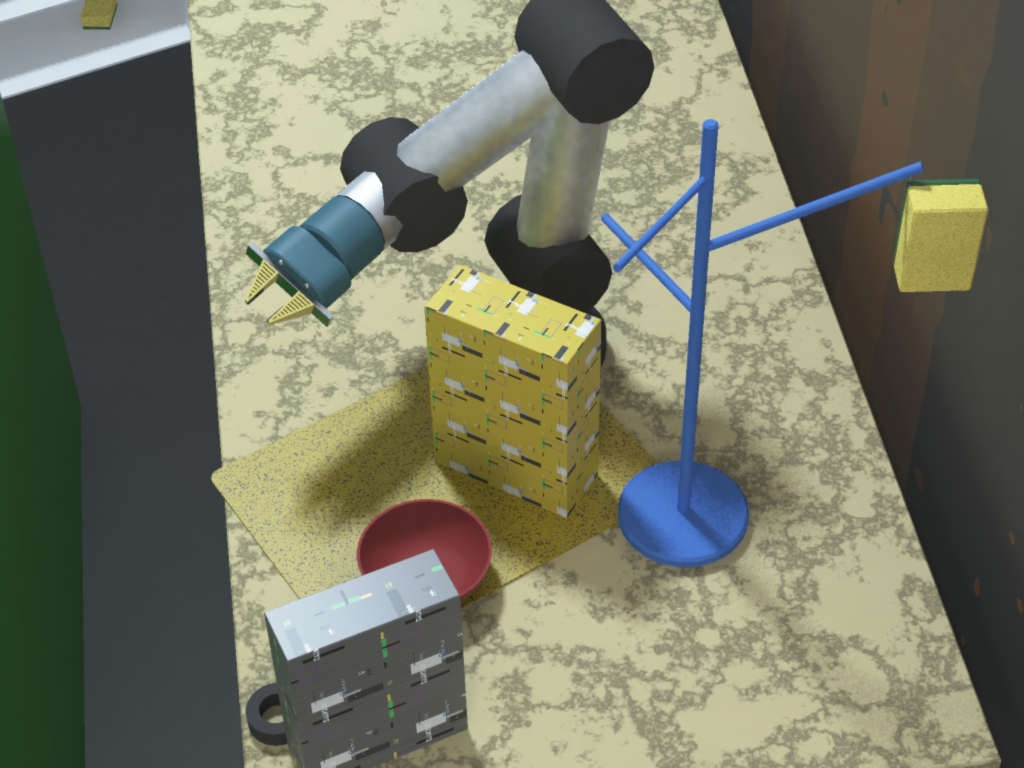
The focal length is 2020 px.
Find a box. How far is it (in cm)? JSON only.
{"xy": [514, 389], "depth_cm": 192.1}
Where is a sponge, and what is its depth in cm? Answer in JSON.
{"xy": [939, 235], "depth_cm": 169.4}
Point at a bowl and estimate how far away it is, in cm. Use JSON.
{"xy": [425, 533], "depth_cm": 199.4}
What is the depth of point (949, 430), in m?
2.040
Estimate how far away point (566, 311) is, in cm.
189.9
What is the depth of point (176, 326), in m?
3.469
